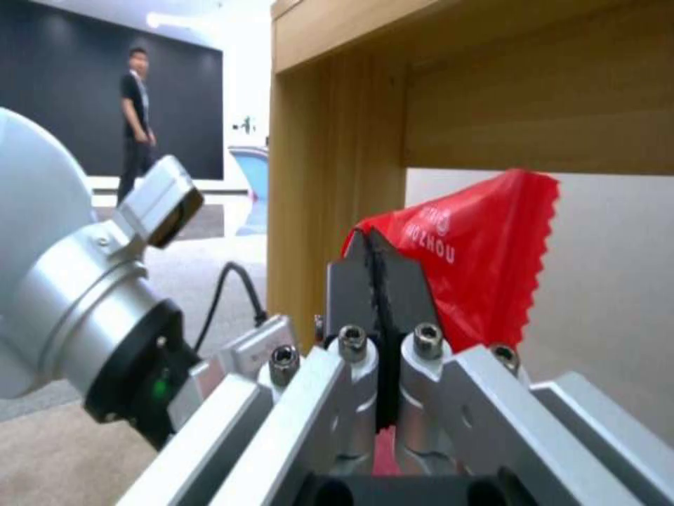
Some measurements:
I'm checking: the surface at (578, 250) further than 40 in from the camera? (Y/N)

N

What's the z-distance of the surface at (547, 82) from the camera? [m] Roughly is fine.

0.57 m

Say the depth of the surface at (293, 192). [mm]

715 mm

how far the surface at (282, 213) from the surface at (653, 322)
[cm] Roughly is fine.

80 cm

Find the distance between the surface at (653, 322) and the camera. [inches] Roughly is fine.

28 in

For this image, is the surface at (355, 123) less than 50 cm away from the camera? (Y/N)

N

